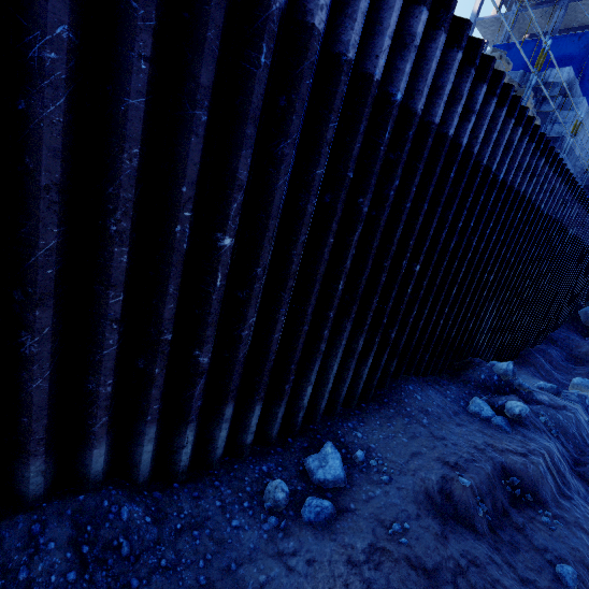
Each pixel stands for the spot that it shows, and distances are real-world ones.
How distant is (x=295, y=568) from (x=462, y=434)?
14.4ft

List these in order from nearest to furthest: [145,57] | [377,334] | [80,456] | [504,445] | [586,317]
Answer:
[145,57], [80,456], [377,334], [504,445], [586,317]

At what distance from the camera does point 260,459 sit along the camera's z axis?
4847mm

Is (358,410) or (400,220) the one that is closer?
(400,220)

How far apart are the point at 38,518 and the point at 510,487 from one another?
22.6ft

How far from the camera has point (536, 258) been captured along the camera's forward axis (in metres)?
11.3

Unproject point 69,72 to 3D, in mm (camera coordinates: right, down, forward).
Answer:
(-1447, -1413, 2201)

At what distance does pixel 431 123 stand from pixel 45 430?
19.1 ft

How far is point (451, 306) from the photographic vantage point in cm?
815

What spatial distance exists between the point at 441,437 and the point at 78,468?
227 inches

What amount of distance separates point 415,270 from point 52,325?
545cm

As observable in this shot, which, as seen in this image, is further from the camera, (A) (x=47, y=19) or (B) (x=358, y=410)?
(B) (x=358, y=410)

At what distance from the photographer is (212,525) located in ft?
12.4

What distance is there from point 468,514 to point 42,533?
5366 mm

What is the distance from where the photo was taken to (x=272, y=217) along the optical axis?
3.67 meters

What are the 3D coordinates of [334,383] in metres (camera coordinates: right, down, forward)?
(0.69, 1.57, 5.99)

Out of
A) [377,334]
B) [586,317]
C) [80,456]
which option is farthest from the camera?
[586,317]

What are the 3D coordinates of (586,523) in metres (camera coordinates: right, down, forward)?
(5.02, 3.99, 6.02)

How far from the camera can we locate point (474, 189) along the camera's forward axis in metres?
6.60

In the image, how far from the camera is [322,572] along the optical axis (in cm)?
363

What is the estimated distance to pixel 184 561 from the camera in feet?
11.0

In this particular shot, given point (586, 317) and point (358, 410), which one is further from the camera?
point (586, 317)

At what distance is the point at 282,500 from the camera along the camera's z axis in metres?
4.16
